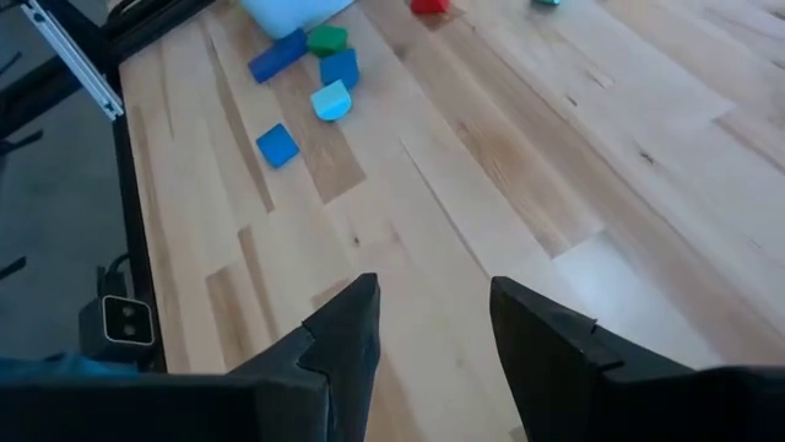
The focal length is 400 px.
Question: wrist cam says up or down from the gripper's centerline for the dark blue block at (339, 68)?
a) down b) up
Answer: b

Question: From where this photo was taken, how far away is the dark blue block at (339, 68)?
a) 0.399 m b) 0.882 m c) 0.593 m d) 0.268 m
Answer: a

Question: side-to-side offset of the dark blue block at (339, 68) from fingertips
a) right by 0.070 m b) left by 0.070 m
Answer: b

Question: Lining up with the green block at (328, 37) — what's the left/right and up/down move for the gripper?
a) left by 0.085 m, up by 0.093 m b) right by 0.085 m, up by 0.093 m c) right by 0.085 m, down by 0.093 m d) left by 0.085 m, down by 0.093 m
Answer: a

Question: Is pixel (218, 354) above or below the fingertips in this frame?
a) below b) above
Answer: a

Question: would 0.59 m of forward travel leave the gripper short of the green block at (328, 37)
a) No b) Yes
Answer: a

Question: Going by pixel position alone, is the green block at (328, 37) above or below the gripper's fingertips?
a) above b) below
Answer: a

